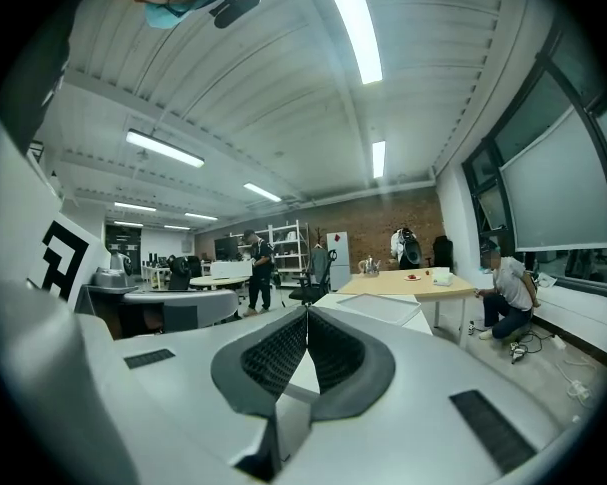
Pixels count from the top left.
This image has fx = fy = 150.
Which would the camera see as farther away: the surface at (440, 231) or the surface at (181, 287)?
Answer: Seen from the camera, of the surface at (440, 231) and the surface at (181, 287) the further one is the surface at (440, 231).
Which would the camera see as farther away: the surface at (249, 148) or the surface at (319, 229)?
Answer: Seen from the camera, of the surface at (249, 148) and the surface at (319, 229) the further one is the surface at (319, 229).
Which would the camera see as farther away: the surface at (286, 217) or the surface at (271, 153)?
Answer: Seen from the camera, of the surface at (286, 217) and the surface at (271, 153) the further one is the surface at (286, 217).
